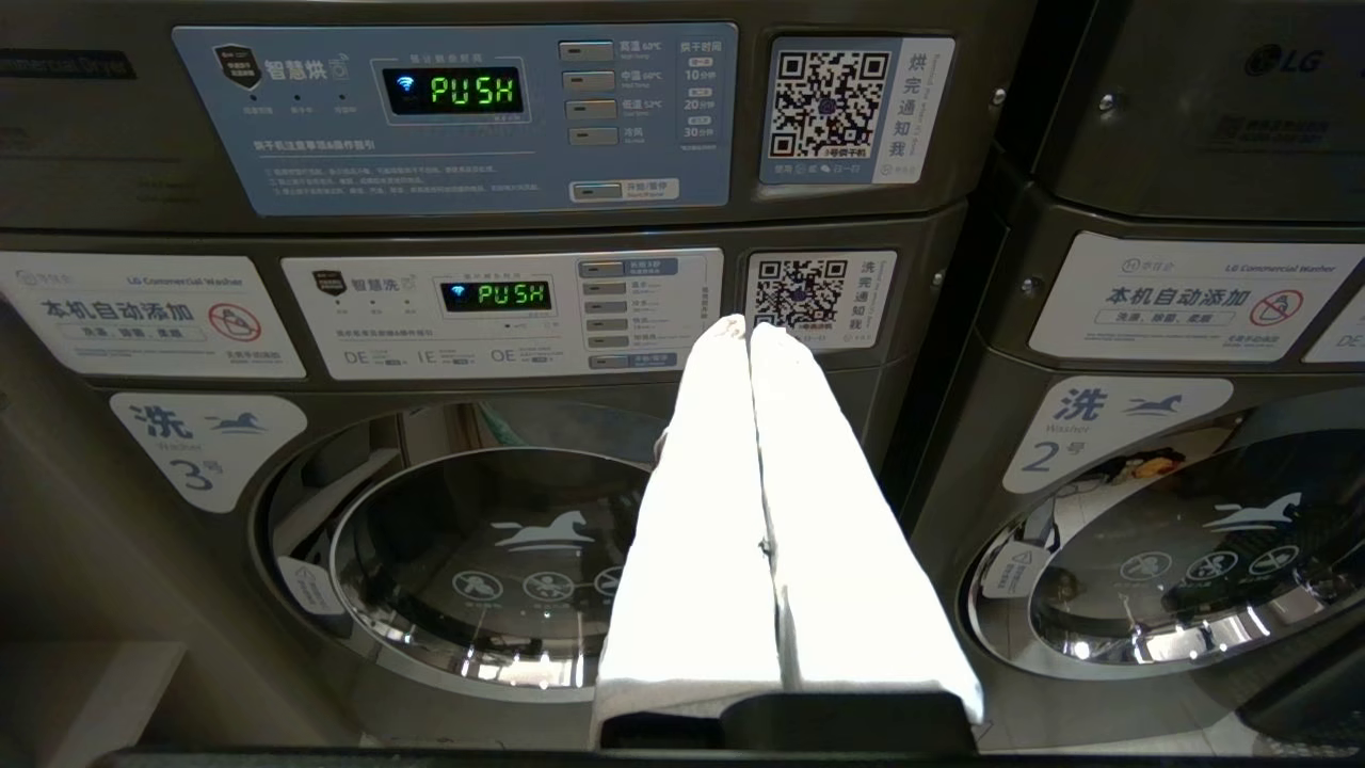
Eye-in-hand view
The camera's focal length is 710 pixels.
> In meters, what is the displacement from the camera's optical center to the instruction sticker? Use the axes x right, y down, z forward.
(0.344, -0.067, 0.509)
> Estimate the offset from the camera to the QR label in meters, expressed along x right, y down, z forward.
(0.082, -0.174, 0.391)
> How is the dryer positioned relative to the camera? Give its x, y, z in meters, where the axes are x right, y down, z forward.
(-0.170, -0.106, 0.424)
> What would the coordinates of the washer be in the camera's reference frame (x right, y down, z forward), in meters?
(0.456, 0.114, 0.710)
